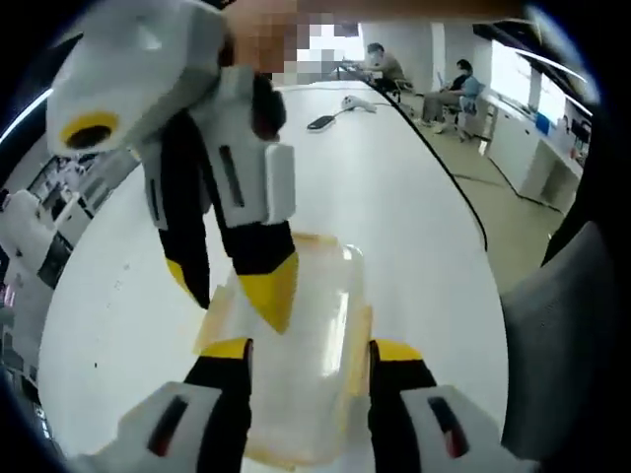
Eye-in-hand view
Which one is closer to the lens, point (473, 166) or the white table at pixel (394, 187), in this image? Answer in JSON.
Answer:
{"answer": "white table at pixel (394, 187)"}
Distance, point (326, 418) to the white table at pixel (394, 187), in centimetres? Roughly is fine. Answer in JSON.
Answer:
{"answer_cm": 33}
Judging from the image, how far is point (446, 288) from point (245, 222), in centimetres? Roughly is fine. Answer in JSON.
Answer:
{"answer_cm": 23}
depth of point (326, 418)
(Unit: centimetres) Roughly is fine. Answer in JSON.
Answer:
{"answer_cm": 14}
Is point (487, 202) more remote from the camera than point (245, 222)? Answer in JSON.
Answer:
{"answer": true}
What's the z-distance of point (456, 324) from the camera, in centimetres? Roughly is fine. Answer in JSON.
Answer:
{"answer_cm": 17}
